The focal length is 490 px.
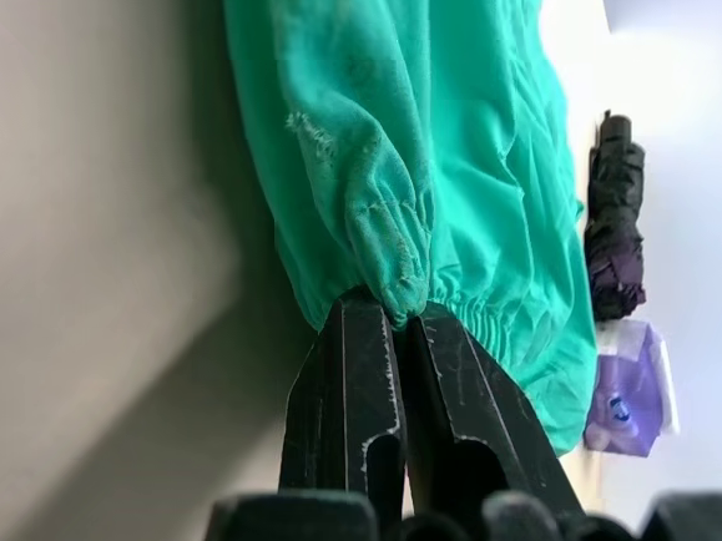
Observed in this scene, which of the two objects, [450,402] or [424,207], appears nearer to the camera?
[450,402]

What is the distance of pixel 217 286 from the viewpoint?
0.097 m

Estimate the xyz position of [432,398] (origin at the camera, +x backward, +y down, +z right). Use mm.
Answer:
(-65, 17, 10)

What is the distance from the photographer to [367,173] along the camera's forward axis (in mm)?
78

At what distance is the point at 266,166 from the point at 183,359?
0.039 m

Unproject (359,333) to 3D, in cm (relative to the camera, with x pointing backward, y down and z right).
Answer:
(-7.1, 0.9, 0.0)

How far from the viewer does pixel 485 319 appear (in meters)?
0.139

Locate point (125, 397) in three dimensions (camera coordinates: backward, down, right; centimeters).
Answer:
(-8.1, 2.1, -4.0)

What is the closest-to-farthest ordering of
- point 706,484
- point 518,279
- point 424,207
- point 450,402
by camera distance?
point 450,402 → point 424,207 → point 518,279 → point 706,484

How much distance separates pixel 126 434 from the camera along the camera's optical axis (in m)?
0.082

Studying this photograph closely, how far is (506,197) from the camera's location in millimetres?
153

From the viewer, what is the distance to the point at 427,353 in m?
0.070

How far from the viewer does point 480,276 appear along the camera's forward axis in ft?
0.443

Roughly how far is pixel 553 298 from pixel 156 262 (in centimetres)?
16.0

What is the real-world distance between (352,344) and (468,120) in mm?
107

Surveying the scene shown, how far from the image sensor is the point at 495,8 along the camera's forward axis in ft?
0.490

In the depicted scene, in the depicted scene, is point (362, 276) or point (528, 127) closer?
point (362, 276)

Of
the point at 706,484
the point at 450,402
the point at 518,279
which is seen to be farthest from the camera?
the point at 706,484

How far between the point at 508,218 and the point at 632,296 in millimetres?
426

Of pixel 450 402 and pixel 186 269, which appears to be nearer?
pixel 450 402

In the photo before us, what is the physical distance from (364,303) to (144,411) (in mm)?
43

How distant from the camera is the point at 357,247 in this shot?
7.9cm

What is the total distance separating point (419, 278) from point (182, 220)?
0.147 ft
